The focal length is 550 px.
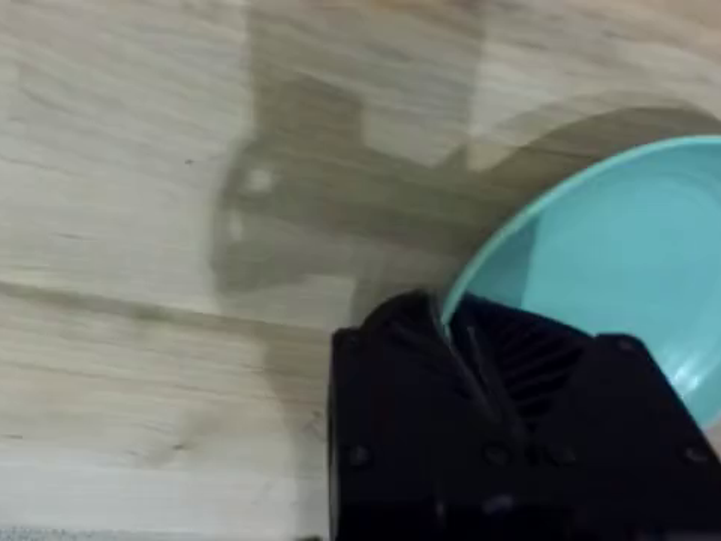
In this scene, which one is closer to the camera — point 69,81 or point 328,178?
point 69,81

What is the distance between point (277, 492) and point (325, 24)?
0.703 ft

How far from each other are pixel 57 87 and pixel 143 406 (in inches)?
5.14

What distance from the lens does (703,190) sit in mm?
214

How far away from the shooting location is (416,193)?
0.661 ft

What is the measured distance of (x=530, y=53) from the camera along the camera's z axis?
18.4 cm

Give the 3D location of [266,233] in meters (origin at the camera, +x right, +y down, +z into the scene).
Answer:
(-0.034, -0.013, 0.196)

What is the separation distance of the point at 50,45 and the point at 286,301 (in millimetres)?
115

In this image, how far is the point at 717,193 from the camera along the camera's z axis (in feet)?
0.704

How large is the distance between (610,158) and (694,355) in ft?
0.320

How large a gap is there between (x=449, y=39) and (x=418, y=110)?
0.023 m

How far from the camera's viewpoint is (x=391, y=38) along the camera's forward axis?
171mm

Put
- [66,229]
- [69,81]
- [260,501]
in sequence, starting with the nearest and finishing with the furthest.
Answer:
[69,81], [66,229], [260,501]

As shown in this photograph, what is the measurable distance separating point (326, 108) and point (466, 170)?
5.7 centimetres

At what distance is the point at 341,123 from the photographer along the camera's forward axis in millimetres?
182

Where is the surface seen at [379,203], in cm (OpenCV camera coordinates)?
(0.7, -2.4, 20.0)

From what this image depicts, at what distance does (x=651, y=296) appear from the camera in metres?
0.231

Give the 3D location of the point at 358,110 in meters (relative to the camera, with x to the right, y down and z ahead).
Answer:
(-0.001, -0.053, 0.181)

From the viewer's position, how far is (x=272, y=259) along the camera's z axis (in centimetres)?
20.2

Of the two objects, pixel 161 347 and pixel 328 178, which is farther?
pixel 161 347

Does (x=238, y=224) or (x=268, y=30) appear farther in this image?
(x=238, y=224)

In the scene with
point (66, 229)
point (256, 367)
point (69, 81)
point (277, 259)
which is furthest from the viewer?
point (256, 367)

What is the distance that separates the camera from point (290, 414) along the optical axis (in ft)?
0.802
